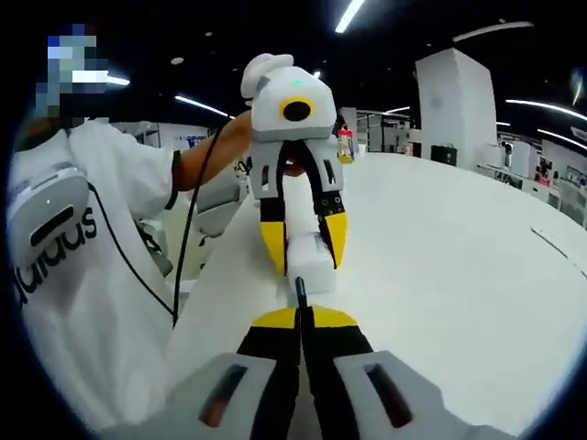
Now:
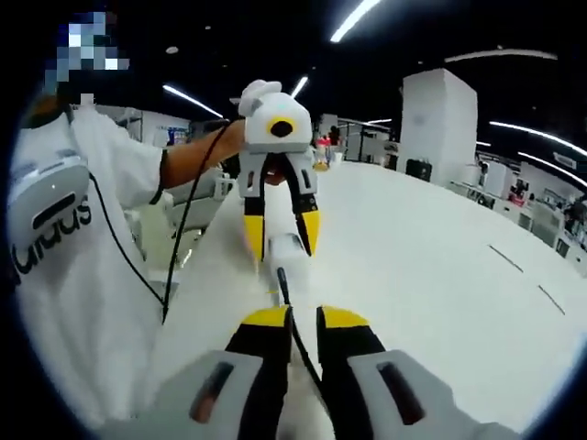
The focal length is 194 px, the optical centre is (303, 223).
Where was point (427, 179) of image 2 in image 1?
[454, 164]
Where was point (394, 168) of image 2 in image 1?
[419, 155]
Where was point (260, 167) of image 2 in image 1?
[275, 160]
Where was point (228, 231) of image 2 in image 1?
[250, 238]
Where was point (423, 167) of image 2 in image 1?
[448, 152]
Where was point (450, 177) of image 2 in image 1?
[476, 160]
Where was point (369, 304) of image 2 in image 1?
[411, 315]
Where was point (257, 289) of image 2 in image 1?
[276, 299]
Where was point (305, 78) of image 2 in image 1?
[318, 72]
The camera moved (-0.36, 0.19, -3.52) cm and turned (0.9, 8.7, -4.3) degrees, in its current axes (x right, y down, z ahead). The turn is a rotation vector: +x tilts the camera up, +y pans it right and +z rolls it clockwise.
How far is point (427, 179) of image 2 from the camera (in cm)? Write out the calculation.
Match in image 1: (454, 164)
Lens distortion: too large to triangulate
Depth ~ 245.3 cm
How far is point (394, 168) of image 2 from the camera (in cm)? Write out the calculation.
Match in image 1: (419, 155)
Lens distortion: too large to triangulate
Depth ~ 348.5 cm
